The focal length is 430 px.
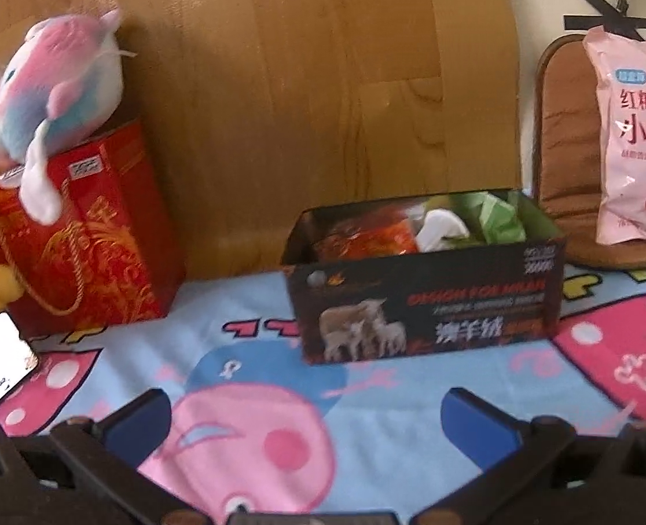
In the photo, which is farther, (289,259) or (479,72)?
(479,72)

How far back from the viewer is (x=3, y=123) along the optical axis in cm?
28.8

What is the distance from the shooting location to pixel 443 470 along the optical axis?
0.686ft

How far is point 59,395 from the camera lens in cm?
30.9

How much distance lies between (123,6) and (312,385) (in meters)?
0.42

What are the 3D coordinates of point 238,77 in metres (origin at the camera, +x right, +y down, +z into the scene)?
(-0.083, -0.186, 0.398)

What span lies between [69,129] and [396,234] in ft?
0.99

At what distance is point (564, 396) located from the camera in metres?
0.23

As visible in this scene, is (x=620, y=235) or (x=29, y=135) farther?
(x=620, y=235)

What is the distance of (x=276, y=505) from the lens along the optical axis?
20.3 centimetres

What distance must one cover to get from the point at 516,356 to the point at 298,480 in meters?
0.17

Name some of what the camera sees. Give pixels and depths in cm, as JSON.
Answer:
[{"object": "green packet", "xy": [488, 218], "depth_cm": 34.6}, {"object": "brown cushion", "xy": [566, 149], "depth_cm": 41.1}, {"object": "pink-blue plush toy", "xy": [39, 92], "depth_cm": 27.8}, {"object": "cartoon-pig bedsheet", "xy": [242, 323], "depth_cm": 37.2}, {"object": "orange-red packet", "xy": [369, 239], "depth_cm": 36.8}]

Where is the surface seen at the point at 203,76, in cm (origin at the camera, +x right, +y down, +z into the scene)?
(-12.0, -19.2, 39.8)

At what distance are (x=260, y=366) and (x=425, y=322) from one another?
126 millimetres

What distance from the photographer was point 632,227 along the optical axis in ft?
1.22

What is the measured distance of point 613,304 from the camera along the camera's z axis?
0.977ft

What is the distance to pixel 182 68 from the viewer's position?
15.56 inches

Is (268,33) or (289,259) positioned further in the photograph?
(268,33)
